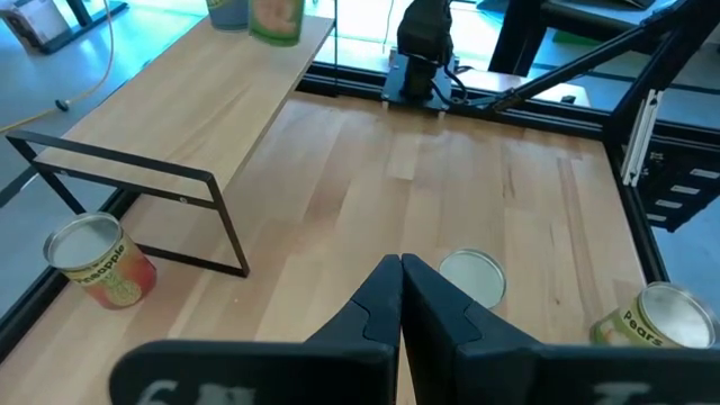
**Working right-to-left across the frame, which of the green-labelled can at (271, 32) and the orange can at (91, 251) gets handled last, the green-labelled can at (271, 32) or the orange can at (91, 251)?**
the orange can

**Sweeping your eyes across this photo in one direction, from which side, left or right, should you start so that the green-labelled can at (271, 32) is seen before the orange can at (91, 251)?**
right

